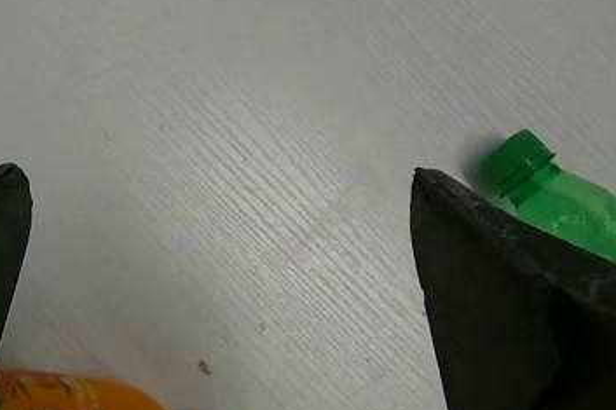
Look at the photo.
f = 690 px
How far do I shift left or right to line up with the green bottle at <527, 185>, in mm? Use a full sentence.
In the left-right direction, the green bottle at <527, 185> is displaced from the claw by 134 millimetres to the right.
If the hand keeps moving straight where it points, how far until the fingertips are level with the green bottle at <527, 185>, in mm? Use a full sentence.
To be level with the green bottle at <527, 185>, the gripper must still advance 87 millimetres.
